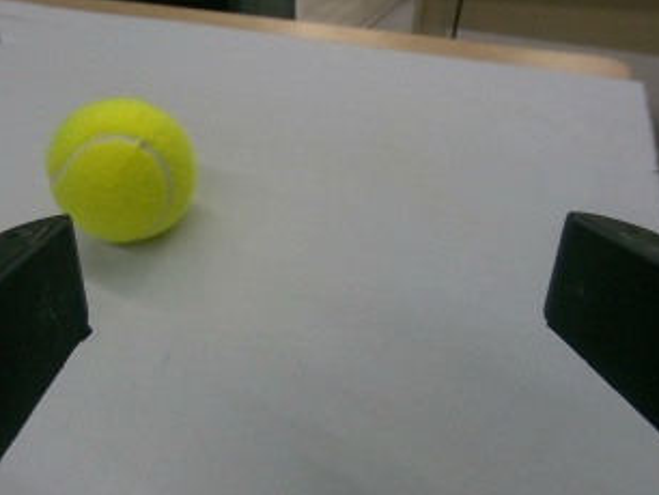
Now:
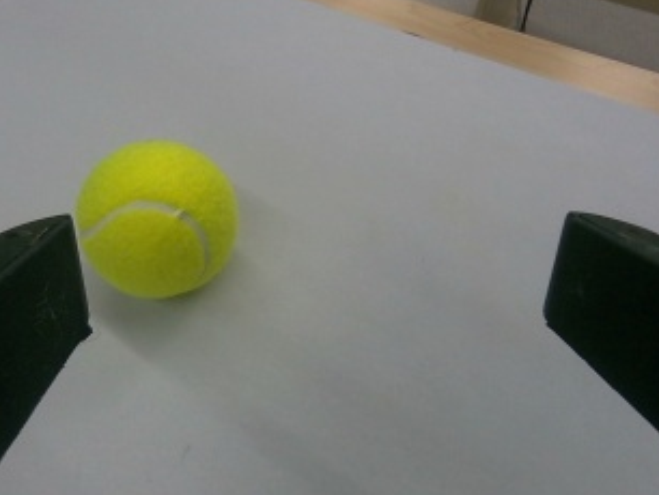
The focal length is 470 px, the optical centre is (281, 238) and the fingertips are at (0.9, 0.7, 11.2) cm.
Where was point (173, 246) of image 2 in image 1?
[137, 171]
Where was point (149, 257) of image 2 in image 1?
[115, 183]
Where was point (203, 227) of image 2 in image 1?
[162, 156]
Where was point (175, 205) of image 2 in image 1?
[135, 136]
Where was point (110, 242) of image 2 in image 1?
[79, 174]
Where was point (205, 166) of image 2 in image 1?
[160, 111]
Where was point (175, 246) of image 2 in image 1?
[138, 171]
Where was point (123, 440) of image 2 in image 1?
[105, 360]
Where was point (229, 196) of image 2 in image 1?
[183, 137]
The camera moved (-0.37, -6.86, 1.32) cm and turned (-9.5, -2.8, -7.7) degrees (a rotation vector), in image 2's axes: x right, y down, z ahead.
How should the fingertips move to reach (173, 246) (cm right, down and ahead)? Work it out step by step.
Same point in image 1: (137, 171)
Lens distortion: small
With the camera's turn undone = (137, 171) rotated by (9.5, 2.8, 7.7) degrees = (172, 72)
Parallax in y = 72 − 246 = -174 px
Pixels from centre = 72 − 238 = -166 px
Depth = (focal length × move down − pixels from centre × move ahead) / parallax = (470 × (-6.86) − (-166) × 1.32) / (-174) = (-3224.2 − (-219.12)) / (-174) = -3005.08 / (-174) = 17.3 cm
Right of the camera = (x − centre x) × depth / focal length = (173 − 281) × 17.3 / 470 = -4.0 cm
Down from the camera = (y − centre y) × depth / focal length = (246 − 238) × 17.3 / 470 = 0.3 cm
From the fingertips = (right, down, depth) − fingertips = (-4.0, 0.3, 17.3) − (0.9, 0.7, 11.2) = (-4.9, -0.4, 6.1) cm
Between the fingers? no
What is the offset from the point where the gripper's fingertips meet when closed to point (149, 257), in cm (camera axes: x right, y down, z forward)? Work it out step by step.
Same point in image 1: (115, 183)
Lens distortion: small
With the camera's turn undone = (115, 183) rotated by (9.5, 2.8, 7.7) degrees = (149, 82)
Parallax in y = 82 − 257 = -175 px
Pixels from centre = 82 − 238 = -156 px
Depth = (focal length × move down − pixels from centre × move ahead) / parallax = (470 × (-6.86) − (-156) × 1.32) / (-175) = (-3224.2 − (-205.92)) / (-175) = -3018.28 / (-175) = 17.2 cm
Right of the camera = (x − centre x) × depth / focal length = (149 − 281) × 17.2 / 470 = -4.8 cm
Down from the camera = (y − centre y) × depth / focal length = (257 − 238) × 17.2 / 470 = 0.7 cm
From the fingertips = (right, down, depth) − fingertips = (-4.8, 0.7, 17.2) − (0.9, 0.7, 11.2) = (-5.7, 0.0, 6.0) cm
Between the fingers? no
